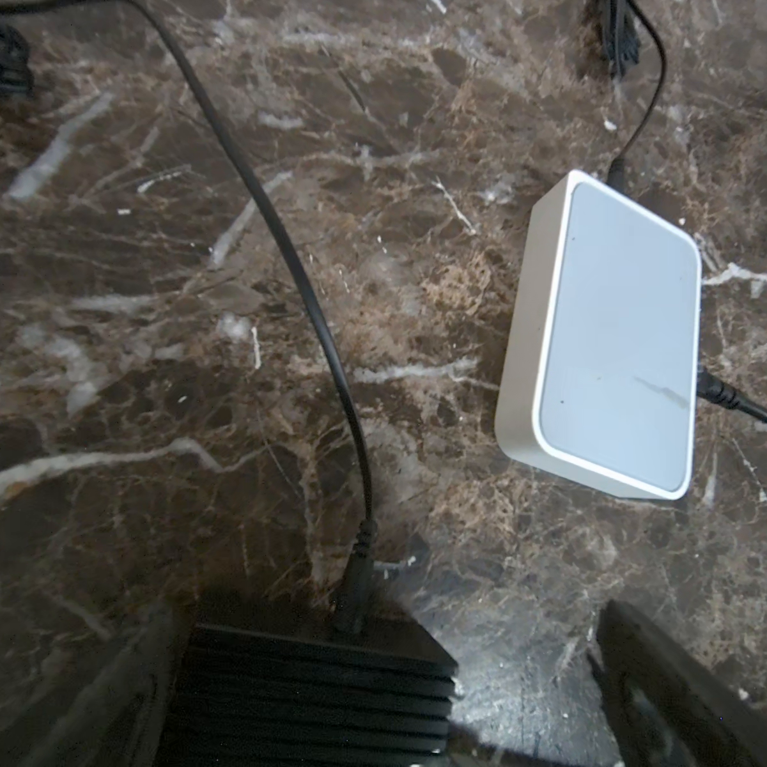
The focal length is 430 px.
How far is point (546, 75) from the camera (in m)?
0.20
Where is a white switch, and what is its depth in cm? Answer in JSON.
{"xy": [616, 333], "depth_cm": 15.6}
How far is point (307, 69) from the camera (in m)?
0.16
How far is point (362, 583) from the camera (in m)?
0.12
